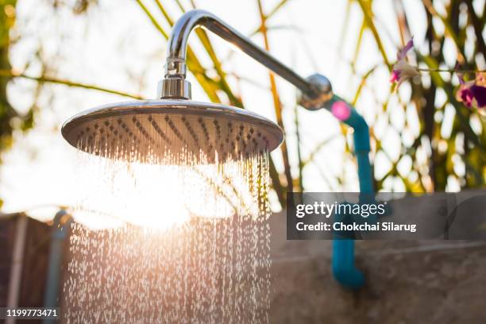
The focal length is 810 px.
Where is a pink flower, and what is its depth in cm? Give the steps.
Location: (403, 66)
Opposite edges: (397, 88), (412, 38)
Size in pixels = √((412 − 397)² + (88 − 38)²) = 52 px
Actual size ≈ 5.5 cm
Depth = focal length × actual size / size in pixels = 810 × 5.5 / 52 = 85.7 cm
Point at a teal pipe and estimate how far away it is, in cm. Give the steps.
Location: (365, 183)
Opposite edges: (348, 287), (359, 114)
Size in pixels = √((359 − 348)² + (287 − 114)²) = 173 px
Actual size ≈ 23.0 cm
Depth = focal length × actual size / size in pixels = 810 × 23.0 / 173 = 107.7 cm
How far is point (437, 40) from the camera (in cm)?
124.7
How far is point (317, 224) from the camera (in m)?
1.169
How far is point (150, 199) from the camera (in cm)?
87.6
